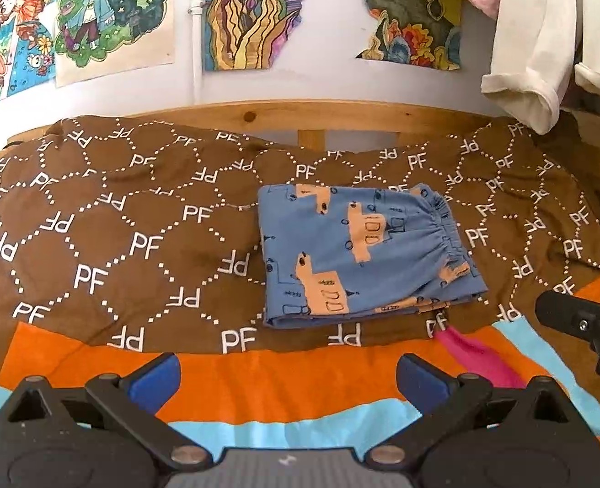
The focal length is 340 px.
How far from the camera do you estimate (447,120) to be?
58.8cm

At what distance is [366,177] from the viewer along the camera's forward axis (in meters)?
0.54

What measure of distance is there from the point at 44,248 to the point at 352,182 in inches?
17.44

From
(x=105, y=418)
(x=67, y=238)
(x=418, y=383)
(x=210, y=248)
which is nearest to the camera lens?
(x=105, y=418)

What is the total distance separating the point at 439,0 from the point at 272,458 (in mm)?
807

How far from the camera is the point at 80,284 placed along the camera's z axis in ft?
0.89

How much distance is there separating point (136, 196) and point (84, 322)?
0.17 m

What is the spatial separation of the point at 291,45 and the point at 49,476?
67.6 cm

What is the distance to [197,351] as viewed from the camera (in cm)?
27.5

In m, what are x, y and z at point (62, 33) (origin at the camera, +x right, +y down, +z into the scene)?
(-0.471, -0.445, 0.462)

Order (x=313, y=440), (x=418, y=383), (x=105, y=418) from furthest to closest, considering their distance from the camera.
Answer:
(x=313, y=440), (x=418, y=383), (x=105, y=418)

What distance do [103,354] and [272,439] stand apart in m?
0.16

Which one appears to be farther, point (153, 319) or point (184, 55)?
point (184, 55)

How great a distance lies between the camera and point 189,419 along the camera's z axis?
21.2cm

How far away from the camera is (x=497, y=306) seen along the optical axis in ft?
1.07

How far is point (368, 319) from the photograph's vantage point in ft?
1.02

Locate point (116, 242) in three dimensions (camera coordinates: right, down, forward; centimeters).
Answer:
(-18.7, -0.5, 31.1)

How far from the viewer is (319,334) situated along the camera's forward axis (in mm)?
301

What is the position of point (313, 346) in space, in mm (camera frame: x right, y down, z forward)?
(12, 91, 294)

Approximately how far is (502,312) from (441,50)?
0.57 m

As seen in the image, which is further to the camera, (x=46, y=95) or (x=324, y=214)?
(x=46, y=95)

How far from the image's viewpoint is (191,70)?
55.6 cm
